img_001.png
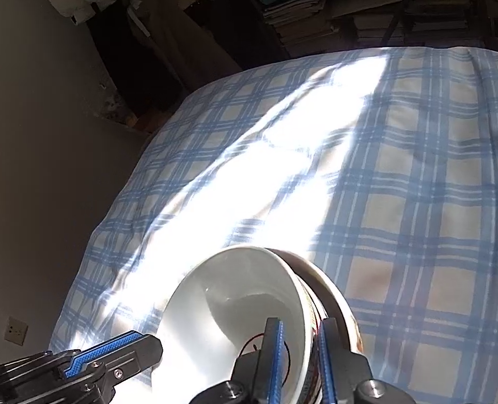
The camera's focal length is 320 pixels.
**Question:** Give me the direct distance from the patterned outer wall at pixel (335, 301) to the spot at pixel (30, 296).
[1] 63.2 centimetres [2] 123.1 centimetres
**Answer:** [2]

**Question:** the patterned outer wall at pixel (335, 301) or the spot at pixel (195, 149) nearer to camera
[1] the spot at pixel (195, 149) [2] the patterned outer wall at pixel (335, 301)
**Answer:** [2]

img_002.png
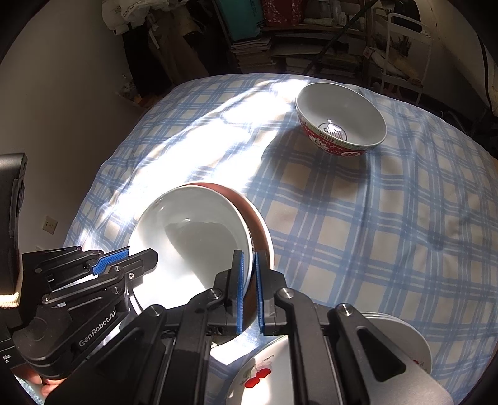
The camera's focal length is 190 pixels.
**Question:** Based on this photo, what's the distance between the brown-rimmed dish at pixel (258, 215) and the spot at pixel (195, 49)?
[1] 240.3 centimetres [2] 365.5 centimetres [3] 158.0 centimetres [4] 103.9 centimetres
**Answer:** [4]

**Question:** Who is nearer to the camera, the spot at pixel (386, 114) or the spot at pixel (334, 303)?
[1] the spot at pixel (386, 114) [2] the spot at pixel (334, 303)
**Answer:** [2]

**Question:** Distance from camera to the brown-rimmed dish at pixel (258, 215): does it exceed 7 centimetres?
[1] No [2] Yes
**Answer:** [2]

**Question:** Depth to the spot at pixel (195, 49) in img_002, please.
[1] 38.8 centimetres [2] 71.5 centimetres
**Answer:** [2]

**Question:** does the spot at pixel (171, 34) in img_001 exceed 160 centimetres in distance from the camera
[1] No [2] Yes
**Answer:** [1]

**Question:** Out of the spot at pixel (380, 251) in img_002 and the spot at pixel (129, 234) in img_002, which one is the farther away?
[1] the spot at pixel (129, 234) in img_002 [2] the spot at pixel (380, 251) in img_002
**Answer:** [1]

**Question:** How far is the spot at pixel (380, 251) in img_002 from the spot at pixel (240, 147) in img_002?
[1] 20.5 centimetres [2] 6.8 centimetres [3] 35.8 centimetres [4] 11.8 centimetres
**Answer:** [1]

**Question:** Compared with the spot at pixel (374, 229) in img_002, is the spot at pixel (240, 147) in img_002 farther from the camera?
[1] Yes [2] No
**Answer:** [1]

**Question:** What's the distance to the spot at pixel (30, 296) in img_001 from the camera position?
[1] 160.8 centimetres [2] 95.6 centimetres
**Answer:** [2]

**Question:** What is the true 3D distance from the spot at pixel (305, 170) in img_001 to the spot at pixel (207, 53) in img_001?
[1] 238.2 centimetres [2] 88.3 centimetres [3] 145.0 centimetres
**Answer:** [2]

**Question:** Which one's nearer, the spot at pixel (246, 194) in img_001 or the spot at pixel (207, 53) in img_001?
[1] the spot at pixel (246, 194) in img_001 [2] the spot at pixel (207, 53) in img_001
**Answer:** [1]

